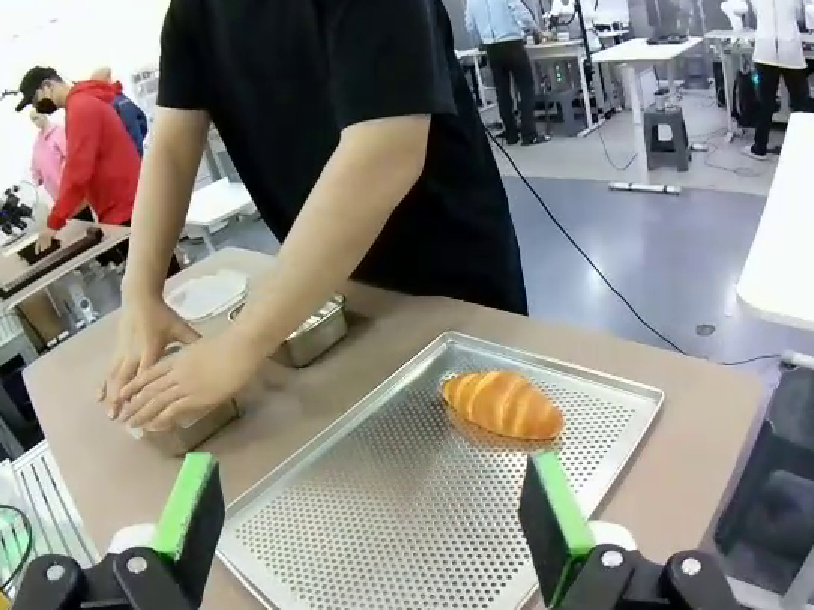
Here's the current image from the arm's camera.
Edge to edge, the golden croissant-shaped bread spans 6cm.
